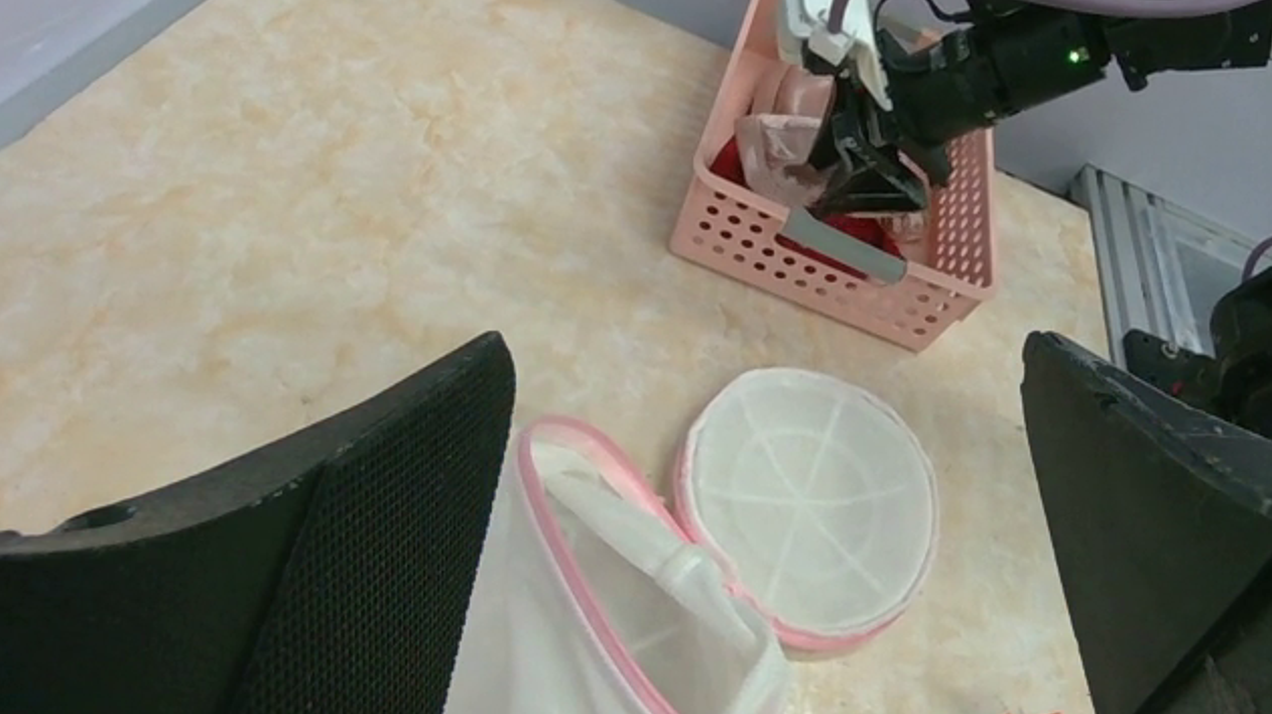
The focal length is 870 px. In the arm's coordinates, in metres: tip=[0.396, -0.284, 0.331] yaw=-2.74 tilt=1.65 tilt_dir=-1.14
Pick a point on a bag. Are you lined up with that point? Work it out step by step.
Bag: pixel (613, 640)
Going straight down, the gripper lands: below the image
Error right in the image ~ 0.007 m
Error up in the image ~ 0.016 m
Image right, in the arm's axes = (cos(yaw), sin(yaw)) = (cos(-2.74), sin(-2.74)) = (-0.920, -0.391)
Image up, in the arm's axes = (-sin(yaw), cos(yaw)) = (0.391, -0.920)
Move = error right * image right + error up * image up = 0.007 * (-0.920, -0.391) + 0.016 * (0.391, -0.920) = (0.000, -0.017) m
Target = tip + move = (0.396, -0.284) + (0.000, -0.017) = (0.396, -0.301) m
Length of the move = sqrt(0.000**2 + (-0.017)**2) = 0.017 m
Lined up (within 0.02 m)? 0.017 < 0.02, so yes
